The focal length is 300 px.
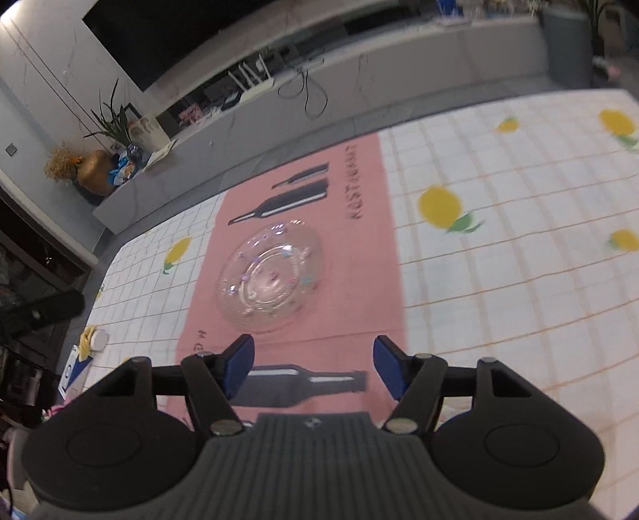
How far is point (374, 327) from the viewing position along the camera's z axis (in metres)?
0.28

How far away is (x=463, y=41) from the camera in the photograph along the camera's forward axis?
0.93 metres

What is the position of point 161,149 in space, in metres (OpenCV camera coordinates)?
(-0.958, -0.750, 1.579)

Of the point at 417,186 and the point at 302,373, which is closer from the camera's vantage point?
the point at 302,373

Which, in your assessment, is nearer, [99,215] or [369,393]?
[369,393]

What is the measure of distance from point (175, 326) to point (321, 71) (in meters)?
1.24

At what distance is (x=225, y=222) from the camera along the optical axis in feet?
1.63

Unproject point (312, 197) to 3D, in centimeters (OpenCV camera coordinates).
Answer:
(-0.4, -10.4, 42.3)

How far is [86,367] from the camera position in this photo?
1.443 ft

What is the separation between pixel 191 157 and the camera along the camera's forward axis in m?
1.50

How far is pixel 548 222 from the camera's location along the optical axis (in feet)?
0.79

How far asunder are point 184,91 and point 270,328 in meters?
1.69

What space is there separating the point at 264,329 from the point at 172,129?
1.80 meters

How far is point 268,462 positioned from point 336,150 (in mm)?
484

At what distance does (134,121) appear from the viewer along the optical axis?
1496 millimetres

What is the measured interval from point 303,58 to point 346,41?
24.5cm

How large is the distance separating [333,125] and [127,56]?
1229mm

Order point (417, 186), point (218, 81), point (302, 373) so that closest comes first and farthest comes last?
point (302, 373) → point (417, 186) → point (218, 81)

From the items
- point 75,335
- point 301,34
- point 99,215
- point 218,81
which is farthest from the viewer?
point 99,215

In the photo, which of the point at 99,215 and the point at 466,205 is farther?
the point at 99,215

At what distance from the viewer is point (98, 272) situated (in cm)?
187.8

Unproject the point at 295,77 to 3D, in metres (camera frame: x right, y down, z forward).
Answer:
(-0.088, -0.873, 1.159)

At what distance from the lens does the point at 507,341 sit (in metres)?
0.21
